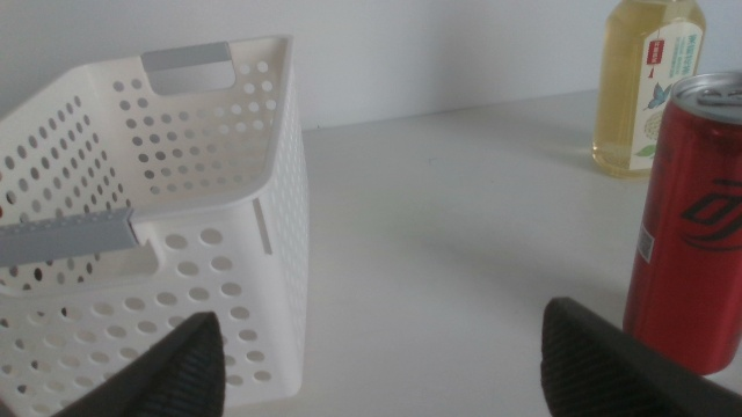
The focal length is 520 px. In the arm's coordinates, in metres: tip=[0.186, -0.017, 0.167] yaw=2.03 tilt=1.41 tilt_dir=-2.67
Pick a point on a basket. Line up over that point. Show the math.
Basket: at (174, 232)
Where the gripper would land: below the picture
Gap right in the picture ≈ -0.092 m
Gap up in the picture ≈ 0.106 m
Picture right, in the arm's axes = (cos(yaw), sin(yaw)) = (cos(2.03), sin(2.03)) = (-0.443, 0.896)
Picture up, in the arm's axes = (-sin(yaw), cos(yaw)) = (-0.896, -0.443)
Move = gap right × picture right + gap up × picture up = -0.092 × (-0.443, 0.896) + 0.106 × (-0.896, -0.443) = (-0.054, -0.129) m
Goal = tip + move = (0.186, -0.017) + (-0.054, -0.129) = (0.132, -0.146) m
Length of the move = √((-0.054)² + (-0.129)²) = 0.140 m
Lined up to begin with (within 0.02 m)? 0.140 ≥ 0.02, so no
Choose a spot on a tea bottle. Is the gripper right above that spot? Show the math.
Tea bottle: at (647, 86)
Where the gripper would land: below the picture
Gap right in the picture ≈ 0.208 m
Gap up in the picture ≈ 0.314 m
Picture right, in the arm's axes = (cos(yaw), sin(yaw)) = (cos(2.03), sin(2.03)) = (-0.443, 0.896)
Picture up, in the arm's axes = (-sin(yaw), cos(yaw)) = (-0.896, -0.443)
Move = gap right × picture right + gap up × picture up = 0.208 × (-0.443, 0.896) + 0.314 × (-0.896, -0.443) = (-0.373, 0.047) m
Goal = tip + move = (0.186, -0.017) + (-0.373, 0.047) = (-0.187, 0.030) m
Length of the move = √((-0.373)² + 0.047²) = 0.376 m
Lined up (within 0.02 m)? 0.376 ≥ 0.02, so no
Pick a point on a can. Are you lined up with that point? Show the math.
Can: at (693, 220)
Where the gripper would land: below the picture
Gap right in the picture ≈ 0.135 m
Gap up in the picture ≈ 0.111 m
Picture right, in the arm's axes = (cos(yaw), sin(yaw)) = (cos(2.03), sin(2.03)) = (-0.443, 0.896)
Picture up, in the arm's axes = (-sin(yaw), cos(yaw)) = (-0.896, -0.443)
Move = gap right × picture right + gap up × picture up = 0.135 × (-0.443, 0.896) + 0.111 × (-0.896, -0.443) = (-0.159, 0.072) m
Goal = tip + move = (0.186, -0.017) + (-0.159, 0.072) = (0.027, 0.055) m
Length of the move = √((-0.159)² + 0.072²) = 0.175 m
Lined up (within 0.02 m)? 0.175 ≥ 0.02, so no
